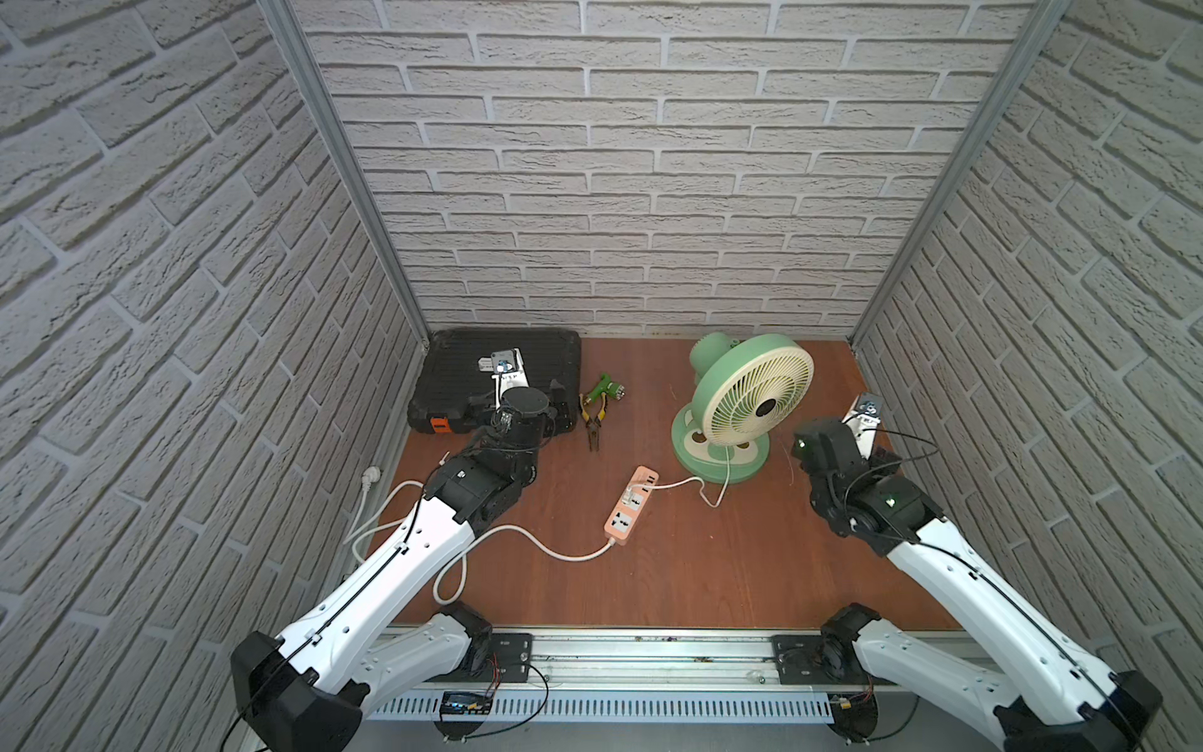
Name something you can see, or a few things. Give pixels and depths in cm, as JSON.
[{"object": "green spray nozzle", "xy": [605, 384], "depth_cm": 109.2}]
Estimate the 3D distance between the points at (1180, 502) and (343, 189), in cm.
137.7
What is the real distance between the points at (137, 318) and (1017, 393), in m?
1.240
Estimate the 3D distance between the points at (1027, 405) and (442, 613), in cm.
97.7
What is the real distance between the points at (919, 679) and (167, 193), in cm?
107.3
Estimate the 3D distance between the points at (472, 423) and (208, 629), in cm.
51.1
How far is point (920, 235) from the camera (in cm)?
98.8
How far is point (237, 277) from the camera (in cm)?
64.2
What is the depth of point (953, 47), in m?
0.755
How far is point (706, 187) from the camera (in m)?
0.945
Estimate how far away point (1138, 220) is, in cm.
58.1
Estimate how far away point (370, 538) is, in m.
0.892
